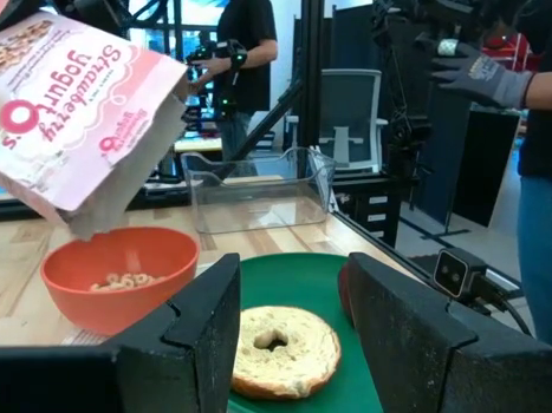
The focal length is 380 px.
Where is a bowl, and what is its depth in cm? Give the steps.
Location: (76, 267)
Edge pixels: (57, 305), (192, 238)
Span in pixels = √((192 - 57)² + (305 - 238)²) = 151 px
Physical span ≈ 14.8 cm
Depth = focal length · physical span / span in pixels = 380 · 14.8 / 151 = 37.2 cm
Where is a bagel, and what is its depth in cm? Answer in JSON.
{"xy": [284, 373], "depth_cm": 29.1}
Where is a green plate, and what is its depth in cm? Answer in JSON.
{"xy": [286, 279], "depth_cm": 44.9}
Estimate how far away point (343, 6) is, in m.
3.168
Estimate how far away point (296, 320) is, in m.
0.356
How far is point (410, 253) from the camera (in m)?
2.646
